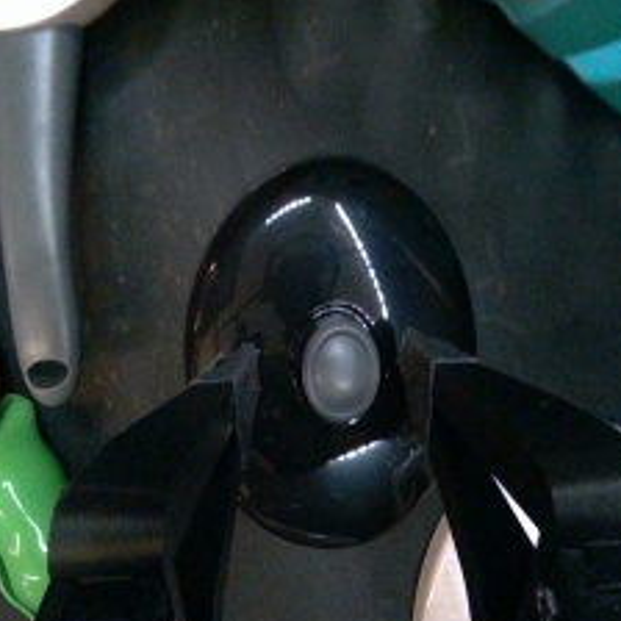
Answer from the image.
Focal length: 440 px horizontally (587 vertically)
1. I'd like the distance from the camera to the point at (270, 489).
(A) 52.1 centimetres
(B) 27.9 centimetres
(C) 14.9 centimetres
(C) 14.9 centimetres
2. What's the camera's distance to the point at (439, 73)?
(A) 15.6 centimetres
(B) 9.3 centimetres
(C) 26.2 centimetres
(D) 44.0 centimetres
(A) 15.6 centimetres
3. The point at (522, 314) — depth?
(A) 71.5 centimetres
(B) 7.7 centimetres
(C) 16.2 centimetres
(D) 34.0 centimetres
(C) 16.2 centimetres
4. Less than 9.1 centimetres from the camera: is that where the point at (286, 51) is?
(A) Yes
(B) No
(B) No
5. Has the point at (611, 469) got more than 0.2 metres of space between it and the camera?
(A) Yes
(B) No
(B) No
